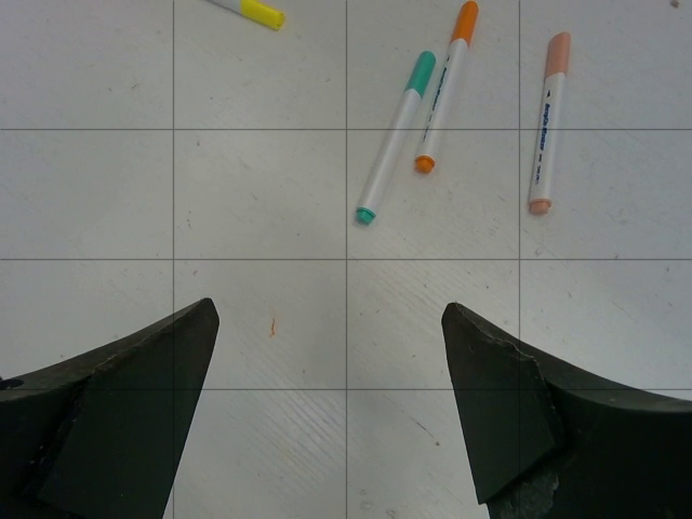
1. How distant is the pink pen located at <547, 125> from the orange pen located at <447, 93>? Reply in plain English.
Around 0.067 meters.
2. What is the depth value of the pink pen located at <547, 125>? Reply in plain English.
Depth: 0.265 meters.
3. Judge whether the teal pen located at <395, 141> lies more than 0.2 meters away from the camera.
Yes
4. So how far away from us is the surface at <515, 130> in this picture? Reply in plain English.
Roughly 0.276 meters from the viewpoint.
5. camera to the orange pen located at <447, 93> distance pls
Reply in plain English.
Maybe 0.273 meters.
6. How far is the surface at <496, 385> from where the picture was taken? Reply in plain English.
Depth: 0.100 meters.
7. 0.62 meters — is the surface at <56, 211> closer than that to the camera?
Yes
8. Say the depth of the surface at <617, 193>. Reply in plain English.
Looks like 0.265 meters.
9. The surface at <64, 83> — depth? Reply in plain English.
Around 0.306 meters.
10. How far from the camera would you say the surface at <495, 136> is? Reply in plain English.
It's roughly 0.276 meters from the lens.
